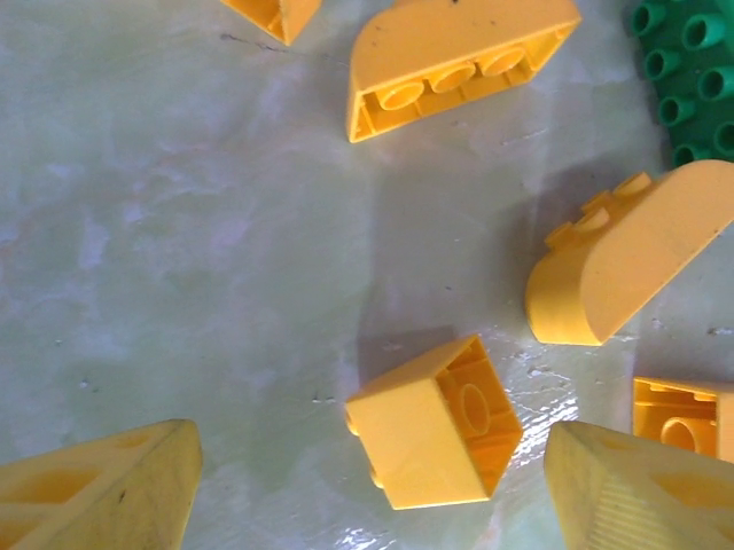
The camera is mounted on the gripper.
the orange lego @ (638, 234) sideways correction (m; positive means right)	0.065
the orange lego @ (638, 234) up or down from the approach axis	up
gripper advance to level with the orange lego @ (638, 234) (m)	0.034
